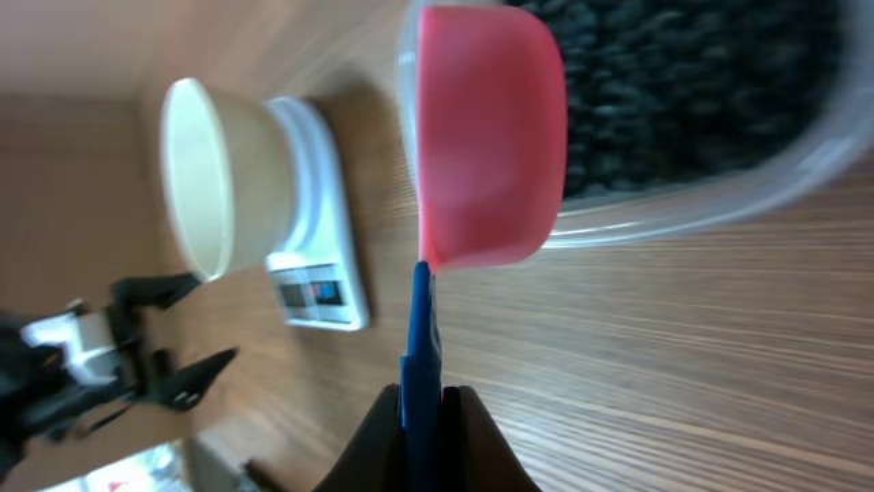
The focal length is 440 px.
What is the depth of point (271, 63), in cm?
46.4
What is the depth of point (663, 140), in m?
0.160
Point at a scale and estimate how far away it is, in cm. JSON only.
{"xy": [310, 267], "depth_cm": 41.4}
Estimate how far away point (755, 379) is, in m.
0.183
